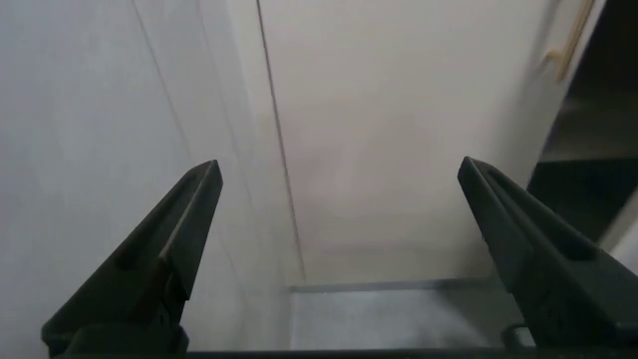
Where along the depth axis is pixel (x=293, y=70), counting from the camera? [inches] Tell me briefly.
The depth is 19.0 inches.
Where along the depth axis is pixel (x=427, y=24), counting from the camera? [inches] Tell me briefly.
The depth is 17.2 inches.
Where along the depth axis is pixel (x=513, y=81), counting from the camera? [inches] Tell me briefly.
The depth is 19.2 inches.
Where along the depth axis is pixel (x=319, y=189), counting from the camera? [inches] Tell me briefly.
The depth is 24.6 inches.
